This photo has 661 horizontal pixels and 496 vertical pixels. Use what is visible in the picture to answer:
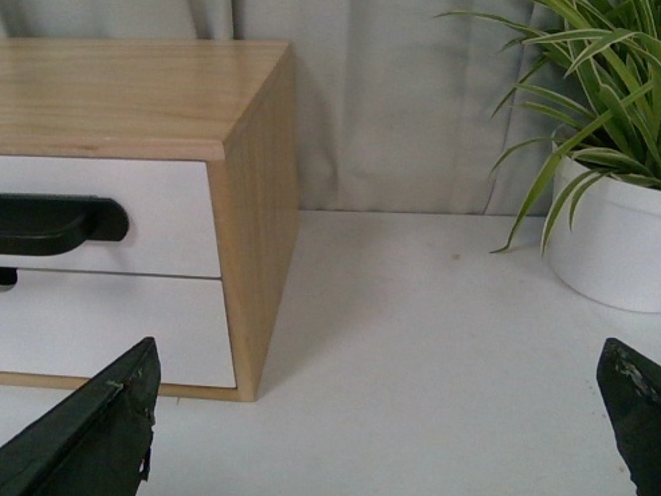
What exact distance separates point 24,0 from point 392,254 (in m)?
0.448

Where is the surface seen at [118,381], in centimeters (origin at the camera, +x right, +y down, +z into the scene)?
(-3.4, 2.1, 8.5)

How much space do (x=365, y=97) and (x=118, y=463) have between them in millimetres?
508

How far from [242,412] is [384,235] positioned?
0.897 ft

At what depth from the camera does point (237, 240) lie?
32.2cm

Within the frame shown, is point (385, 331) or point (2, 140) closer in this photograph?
point (2, 140)

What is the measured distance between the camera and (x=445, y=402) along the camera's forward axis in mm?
404

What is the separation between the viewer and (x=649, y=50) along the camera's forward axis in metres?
0.358

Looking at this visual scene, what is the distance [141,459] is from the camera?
9.3cm

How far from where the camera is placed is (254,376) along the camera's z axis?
0.394 meters

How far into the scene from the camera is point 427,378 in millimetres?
423

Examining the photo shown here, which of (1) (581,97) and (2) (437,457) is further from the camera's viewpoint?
(1) (581,97)

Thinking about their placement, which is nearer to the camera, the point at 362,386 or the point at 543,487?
the point at 543,487

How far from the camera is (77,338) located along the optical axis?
0.375 m

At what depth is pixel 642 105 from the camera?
0.428 metres

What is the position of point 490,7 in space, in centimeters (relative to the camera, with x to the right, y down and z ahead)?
(14.9, -22.5, 49.1)

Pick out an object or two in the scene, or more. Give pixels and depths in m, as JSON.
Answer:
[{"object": "drawer", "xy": [165, 191], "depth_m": 0.300}]

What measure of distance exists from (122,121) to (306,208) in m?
0.344
